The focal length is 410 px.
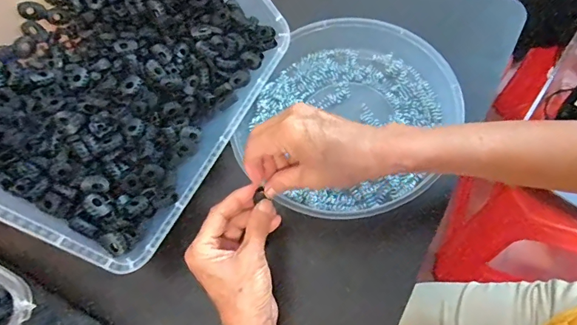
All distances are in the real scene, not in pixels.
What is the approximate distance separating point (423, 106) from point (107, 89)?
0.32 m

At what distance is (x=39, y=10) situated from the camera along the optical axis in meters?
0.42

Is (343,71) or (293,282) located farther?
(343,71)

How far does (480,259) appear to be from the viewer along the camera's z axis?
92.5 cm

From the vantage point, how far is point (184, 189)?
16.09 inches

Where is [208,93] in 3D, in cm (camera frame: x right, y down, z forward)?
(-8.1, -7.2, 44.3)

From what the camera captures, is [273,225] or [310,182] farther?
[273,225]

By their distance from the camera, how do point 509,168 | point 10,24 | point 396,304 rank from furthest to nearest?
point 10,24, point 396,304, point 509,168

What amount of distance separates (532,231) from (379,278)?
434 millimetres

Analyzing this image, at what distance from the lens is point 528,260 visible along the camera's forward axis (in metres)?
1.01

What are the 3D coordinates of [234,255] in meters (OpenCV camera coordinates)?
(-0.042, 0.075, 0.349)

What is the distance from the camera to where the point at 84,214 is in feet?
1.24

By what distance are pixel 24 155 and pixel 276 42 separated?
0.26 metres

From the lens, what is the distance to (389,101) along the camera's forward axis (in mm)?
450

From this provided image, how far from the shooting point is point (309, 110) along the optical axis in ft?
1.06

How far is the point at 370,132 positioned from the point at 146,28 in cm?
26.2

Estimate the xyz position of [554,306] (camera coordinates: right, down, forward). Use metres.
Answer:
(0.325, 0.176, 0.475)

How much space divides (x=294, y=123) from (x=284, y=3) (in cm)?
43.9

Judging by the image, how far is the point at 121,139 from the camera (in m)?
0.41

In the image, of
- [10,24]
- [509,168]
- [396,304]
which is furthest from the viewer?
[10,24]

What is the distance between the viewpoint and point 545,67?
86.9 cm

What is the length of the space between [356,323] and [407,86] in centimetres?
25.4
